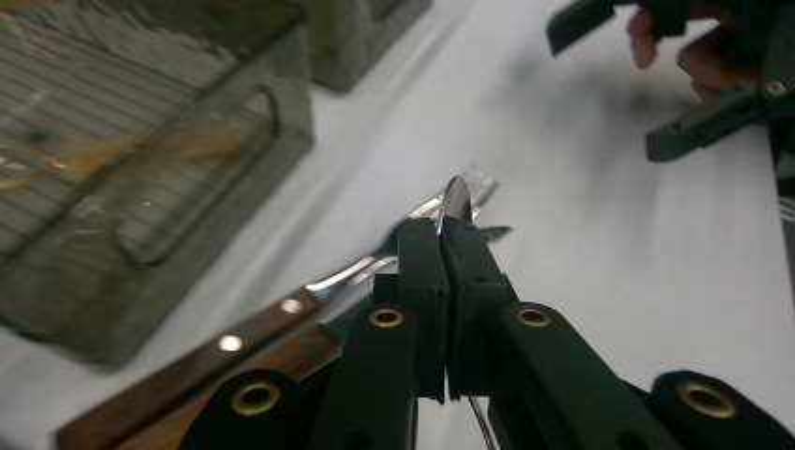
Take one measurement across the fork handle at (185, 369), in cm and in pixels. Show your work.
Real size ≈ 1.4 cm
Opposite edges: (178, 358), (197, 390)
Size in pixels = √((197 - 178)² + (390 - 358)²) = 37 px
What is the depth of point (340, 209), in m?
0.211
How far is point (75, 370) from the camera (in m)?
0.156
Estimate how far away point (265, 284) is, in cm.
18.3
